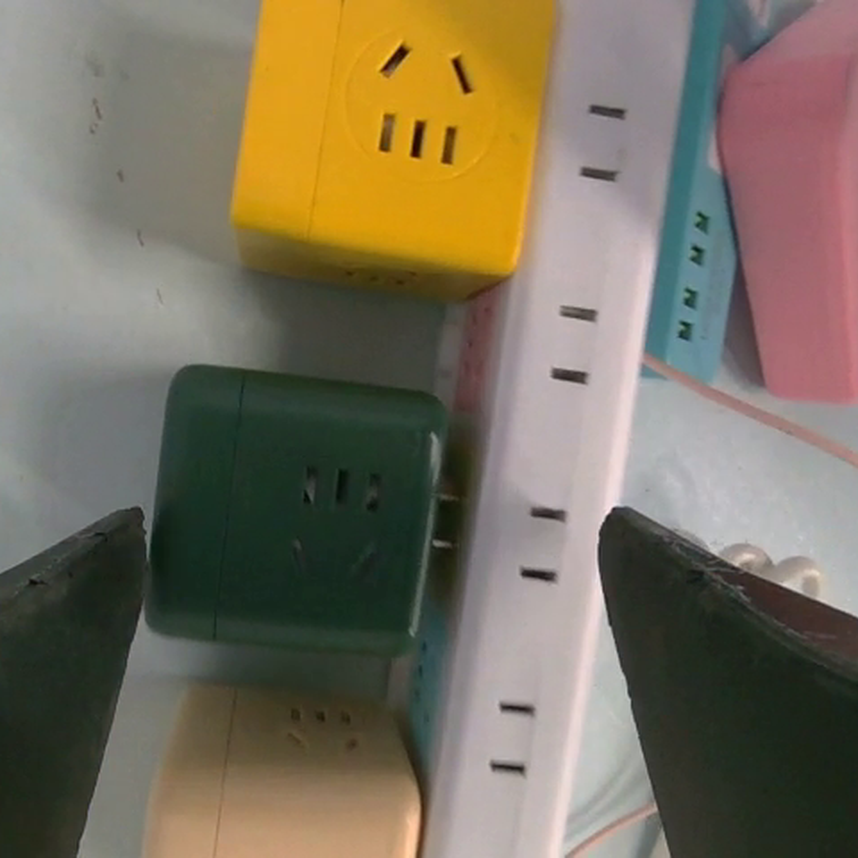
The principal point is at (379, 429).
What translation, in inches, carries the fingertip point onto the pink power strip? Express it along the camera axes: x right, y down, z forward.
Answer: (4.8, -4.3, 2.2)
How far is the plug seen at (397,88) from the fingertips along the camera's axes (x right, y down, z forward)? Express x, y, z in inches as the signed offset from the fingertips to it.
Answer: (0.2, -3.4, 0.1)
